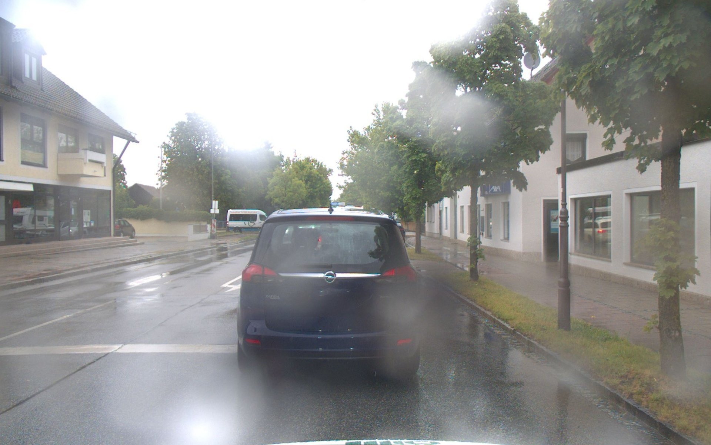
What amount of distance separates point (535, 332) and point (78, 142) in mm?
29979

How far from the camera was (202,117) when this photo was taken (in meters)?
55.1

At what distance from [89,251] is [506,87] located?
76.8 ft

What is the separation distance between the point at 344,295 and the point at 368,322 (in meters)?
0.31

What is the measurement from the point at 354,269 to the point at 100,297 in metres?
9.23

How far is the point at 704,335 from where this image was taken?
25.5ft

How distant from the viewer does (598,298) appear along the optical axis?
11.7 meters

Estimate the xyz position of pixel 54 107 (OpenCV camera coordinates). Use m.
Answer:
(-14.12, -4.88, 27.54)

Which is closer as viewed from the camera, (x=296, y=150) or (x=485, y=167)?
(x=485, y=167)

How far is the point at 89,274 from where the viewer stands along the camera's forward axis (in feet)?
60.0

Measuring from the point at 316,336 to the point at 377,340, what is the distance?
54 cm

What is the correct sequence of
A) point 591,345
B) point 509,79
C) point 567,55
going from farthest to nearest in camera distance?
point 509,79, point 591,345, point 567,55

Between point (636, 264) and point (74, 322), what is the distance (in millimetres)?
11469

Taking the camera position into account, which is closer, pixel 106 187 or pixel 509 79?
pixel 509 79

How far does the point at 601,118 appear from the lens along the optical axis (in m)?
6.36

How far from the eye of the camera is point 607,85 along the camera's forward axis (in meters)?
5.45

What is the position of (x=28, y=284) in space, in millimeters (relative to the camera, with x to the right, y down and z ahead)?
(-8482, 1605, 15227)

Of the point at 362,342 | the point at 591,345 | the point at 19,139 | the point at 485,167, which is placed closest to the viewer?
the point at 362,342

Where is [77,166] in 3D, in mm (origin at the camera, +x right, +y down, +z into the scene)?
(-13987, -2464, 29470)

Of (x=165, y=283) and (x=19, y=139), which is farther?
(x=19, y=139)

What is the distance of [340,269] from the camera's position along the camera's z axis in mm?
5261

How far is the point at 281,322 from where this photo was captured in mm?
5250

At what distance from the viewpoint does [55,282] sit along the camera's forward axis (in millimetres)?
16262
